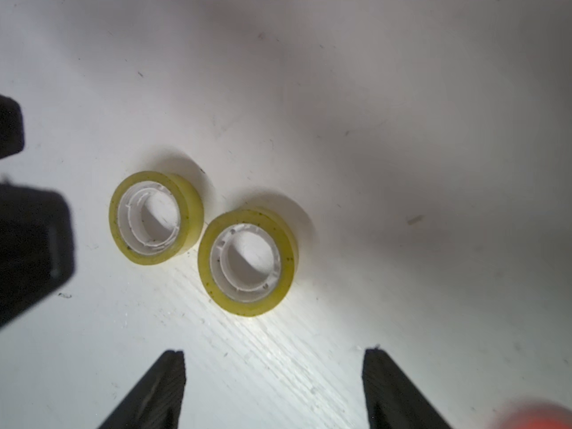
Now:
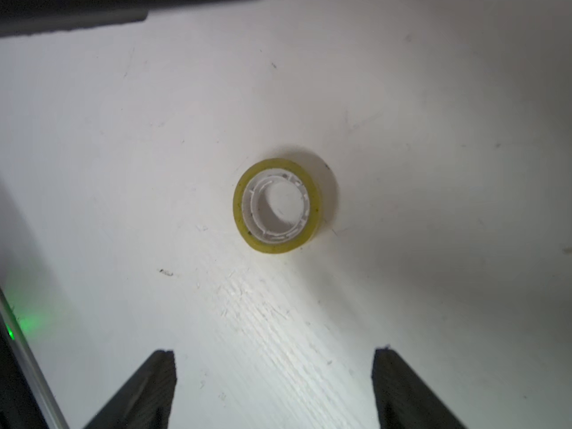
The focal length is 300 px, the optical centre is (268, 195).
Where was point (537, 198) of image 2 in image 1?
[383, 177]
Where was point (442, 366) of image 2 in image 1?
[320, 340]
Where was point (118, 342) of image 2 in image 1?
[28, 370]
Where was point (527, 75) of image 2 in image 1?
[366, 63]
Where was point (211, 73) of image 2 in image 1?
[79, 88]
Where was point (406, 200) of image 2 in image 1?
[275, 193]
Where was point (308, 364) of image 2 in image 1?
[207, 359]
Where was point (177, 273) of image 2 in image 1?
[75, 294]
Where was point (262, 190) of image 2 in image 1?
[142, 202]
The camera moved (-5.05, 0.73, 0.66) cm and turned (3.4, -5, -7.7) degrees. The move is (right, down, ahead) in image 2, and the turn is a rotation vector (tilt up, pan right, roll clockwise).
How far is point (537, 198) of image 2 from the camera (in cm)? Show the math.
In image 1: (383, 177)
Lens distortion: small
Corrected for the turn = (383, 177) rotated by (-3.4, 5, 7.7) degrees = (414, 212)
Shift in x = 414 - 537 = -123 px
Pixels from centre = 414 - 268 = 146 px
Depth = (focal length * move right - pixels from centre * move ahead) / shift = (300 * (-5.05) - 146 * 0.66) / (-123) = (-1515 - 96.36) / (-123) = -1611.36 / (-123) = 13.1 cm
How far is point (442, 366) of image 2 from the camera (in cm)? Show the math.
In image 1: (320, 340)
Lens distortion: small, but non-square pixels can throw off triangulation
Depth: about 13.7 cm
